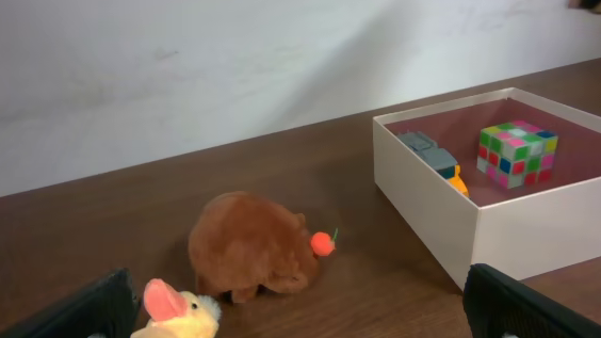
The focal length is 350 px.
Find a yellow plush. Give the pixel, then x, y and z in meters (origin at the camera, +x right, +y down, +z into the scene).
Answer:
(175, 316), at (-0.090, 0.106, 0.250)

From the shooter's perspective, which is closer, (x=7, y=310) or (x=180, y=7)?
(x=7, y=310)

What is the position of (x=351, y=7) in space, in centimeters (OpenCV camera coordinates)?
(8.5, -27.0, 57.2)

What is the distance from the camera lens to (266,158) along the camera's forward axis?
0.551 m

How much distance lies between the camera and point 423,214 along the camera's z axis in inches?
12.96

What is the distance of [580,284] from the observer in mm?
281

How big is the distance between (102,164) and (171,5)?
0.282 metres

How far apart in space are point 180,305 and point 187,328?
0.018 meters

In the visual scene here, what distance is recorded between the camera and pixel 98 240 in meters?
0.424

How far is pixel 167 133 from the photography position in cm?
58.6

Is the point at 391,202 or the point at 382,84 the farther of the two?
the point at 382,84

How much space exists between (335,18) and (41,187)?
56.1 cm

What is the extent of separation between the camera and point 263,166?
53.1 centimetres

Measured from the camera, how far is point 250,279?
0.966ft

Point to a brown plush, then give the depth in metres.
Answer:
(252, 243), 0.285 metres

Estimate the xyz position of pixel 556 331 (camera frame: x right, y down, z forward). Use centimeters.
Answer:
(4.7, 3.0, 6.3)

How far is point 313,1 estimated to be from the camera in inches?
21.72

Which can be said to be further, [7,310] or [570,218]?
[7,310]

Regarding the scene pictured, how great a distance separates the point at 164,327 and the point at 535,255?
0.289m
